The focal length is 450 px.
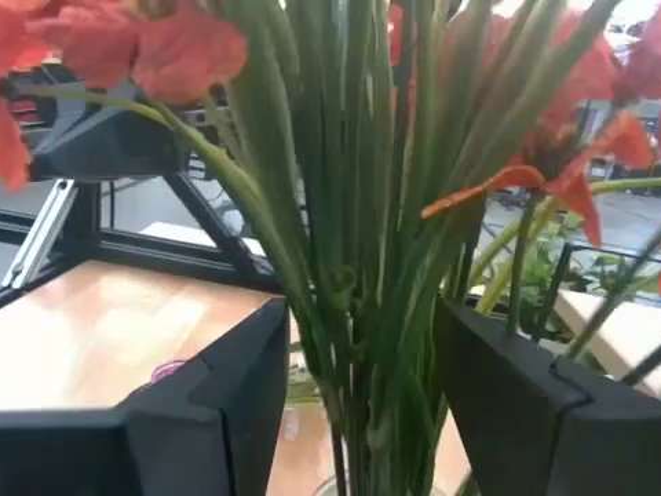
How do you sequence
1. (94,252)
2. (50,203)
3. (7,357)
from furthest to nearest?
(94,252) > (50,203) > (7,357)

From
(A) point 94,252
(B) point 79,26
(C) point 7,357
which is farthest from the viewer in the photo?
(A) point 94,252

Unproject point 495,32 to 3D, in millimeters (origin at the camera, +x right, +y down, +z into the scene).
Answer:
(32, -42, 86)

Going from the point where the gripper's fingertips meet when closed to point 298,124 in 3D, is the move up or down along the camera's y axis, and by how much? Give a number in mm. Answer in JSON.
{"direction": "up", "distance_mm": 42}

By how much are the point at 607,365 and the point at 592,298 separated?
7.0cm

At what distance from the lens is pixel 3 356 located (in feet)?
1.176

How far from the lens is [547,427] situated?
0.063 meters

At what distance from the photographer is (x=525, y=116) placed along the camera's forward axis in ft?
0.288

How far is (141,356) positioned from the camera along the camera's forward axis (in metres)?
0.389

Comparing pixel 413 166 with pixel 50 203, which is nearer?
pixel 413 166

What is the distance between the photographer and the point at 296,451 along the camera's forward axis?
31.6cm

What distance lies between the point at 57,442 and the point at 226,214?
0.514 m

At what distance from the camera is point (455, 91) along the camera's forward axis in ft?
0.291

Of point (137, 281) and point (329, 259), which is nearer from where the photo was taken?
point (329, 259)

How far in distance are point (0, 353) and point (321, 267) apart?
1.270 feet

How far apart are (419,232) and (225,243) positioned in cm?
46.1

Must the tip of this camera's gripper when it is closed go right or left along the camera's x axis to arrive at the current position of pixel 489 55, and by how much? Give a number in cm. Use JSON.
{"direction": "right", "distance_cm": 2.2}

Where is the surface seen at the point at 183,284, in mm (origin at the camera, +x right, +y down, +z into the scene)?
(-176, 44, 534)

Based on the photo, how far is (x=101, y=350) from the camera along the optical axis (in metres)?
0.388

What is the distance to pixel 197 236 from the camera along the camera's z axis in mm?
647

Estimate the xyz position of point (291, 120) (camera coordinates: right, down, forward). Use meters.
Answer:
(-0.008, -0.025, 0.089)

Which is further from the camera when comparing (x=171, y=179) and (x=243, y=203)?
(x=171, y=179)

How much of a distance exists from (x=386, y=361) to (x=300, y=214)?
1.50 inches

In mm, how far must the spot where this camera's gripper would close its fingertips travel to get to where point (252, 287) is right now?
453

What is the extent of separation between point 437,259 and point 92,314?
433 millimetres

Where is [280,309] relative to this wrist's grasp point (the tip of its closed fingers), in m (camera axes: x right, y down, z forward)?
(-0.020, -0.005, -0.014)

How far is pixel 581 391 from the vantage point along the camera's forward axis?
0.063 meters
